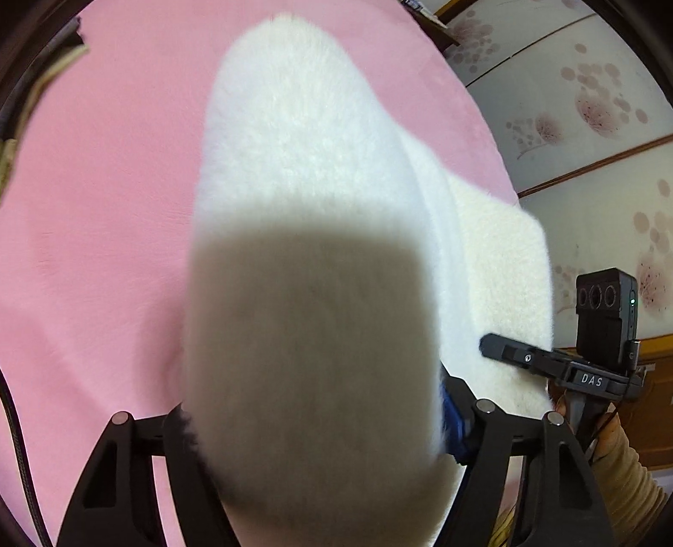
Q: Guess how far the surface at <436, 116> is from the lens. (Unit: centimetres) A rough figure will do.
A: It's roughly 37 cm from the lens.
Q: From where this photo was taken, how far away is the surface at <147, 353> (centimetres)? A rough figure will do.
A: The camera is 13 cm from the surface at <147, 353>.
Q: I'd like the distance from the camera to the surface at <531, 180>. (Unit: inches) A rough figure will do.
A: Close to 34 in.
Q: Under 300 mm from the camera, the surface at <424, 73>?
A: No.
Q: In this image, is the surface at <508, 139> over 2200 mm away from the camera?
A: No.
